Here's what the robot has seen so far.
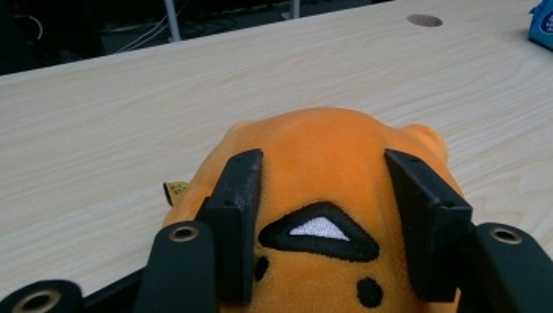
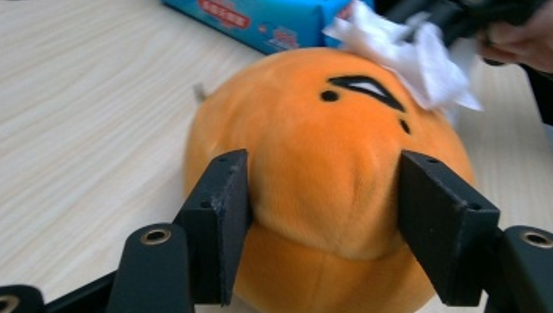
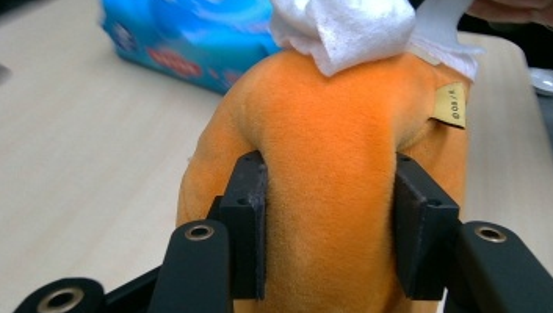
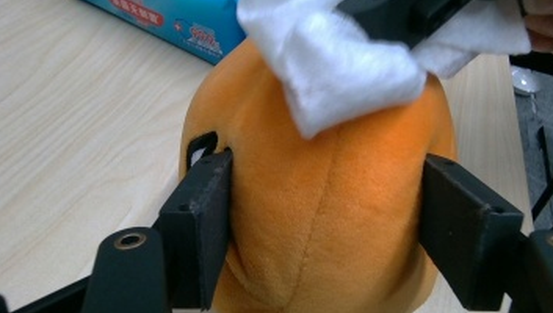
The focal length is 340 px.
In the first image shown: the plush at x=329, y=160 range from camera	3.8 inches.
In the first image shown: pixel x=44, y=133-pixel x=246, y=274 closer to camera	Pixel x=246, y=274.
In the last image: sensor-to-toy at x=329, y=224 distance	3.1 inches.
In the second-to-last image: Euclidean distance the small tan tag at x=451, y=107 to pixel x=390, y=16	1.6 inches.
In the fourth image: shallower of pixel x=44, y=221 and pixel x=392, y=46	Pixel x=392, y=46.
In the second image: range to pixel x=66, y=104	9.3 inches.
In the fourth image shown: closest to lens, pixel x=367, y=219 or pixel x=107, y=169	Pixel x=367, y=219.
